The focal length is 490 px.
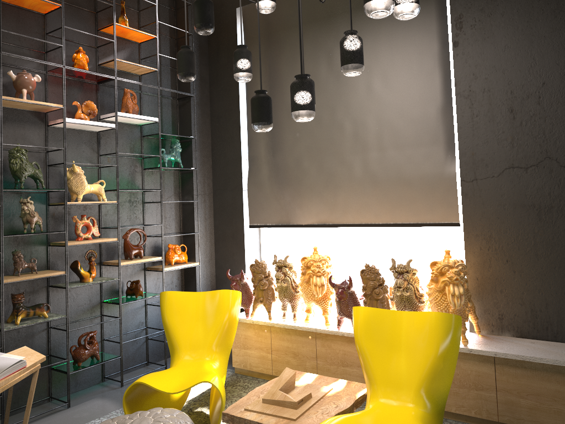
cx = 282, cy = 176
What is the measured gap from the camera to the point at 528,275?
3.44 metres

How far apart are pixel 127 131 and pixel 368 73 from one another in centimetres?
239

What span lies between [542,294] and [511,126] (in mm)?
1197

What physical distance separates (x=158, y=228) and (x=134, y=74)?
159 centimetres

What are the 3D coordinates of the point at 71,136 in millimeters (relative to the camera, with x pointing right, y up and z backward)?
(-1866, 358, -4315)

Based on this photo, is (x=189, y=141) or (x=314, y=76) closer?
(x=314, y=76)

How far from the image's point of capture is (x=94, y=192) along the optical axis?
426 cm

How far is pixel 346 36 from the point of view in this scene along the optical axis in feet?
8.40

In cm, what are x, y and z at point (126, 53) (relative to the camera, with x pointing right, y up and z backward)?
(-156, 122, -486)

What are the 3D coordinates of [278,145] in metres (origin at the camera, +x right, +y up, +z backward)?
(-0.04, 0.32, -4.95)

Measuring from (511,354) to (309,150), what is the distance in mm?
2459

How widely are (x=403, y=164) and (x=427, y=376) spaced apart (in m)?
1.94

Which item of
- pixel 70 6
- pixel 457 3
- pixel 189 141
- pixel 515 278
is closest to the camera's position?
pixel 515 278

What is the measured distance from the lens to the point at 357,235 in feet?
15.6

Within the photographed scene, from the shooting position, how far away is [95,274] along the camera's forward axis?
421 centimetres

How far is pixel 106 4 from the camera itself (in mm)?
4702

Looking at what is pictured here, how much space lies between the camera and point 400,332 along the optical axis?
289 cm

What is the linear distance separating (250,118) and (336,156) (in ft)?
3.71

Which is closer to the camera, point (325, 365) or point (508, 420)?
point (508, 420)

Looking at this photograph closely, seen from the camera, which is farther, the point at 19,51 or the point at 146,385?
the point at 19,51

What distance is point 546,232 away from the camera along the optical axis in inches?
133

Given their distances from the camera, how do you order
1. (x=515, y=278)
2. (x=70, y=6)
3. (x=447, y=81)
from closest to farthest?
1. (x=515, y=278)
2. (x=447, y=81)
3. (x=70, y=6)

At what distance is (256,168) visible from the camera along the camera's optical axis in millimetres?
5137
